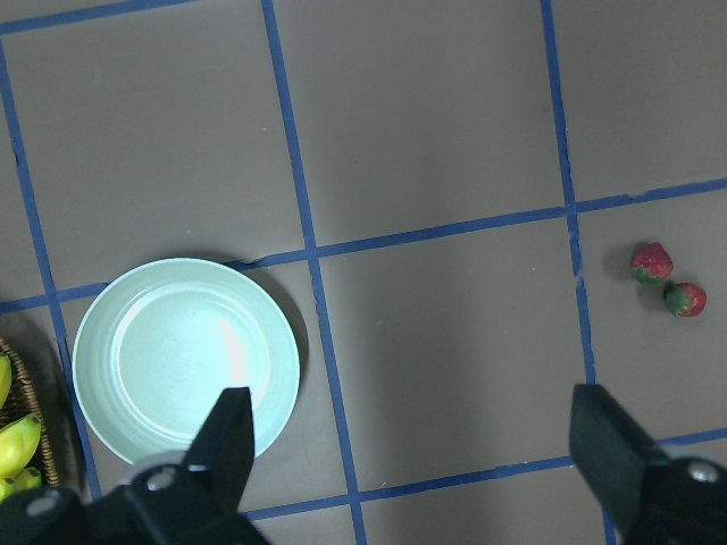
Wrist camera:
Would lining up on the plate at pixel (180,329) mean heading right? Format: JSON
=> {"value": false}
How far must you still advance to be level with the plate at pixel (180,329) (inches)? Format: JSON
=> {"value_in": 11.4}
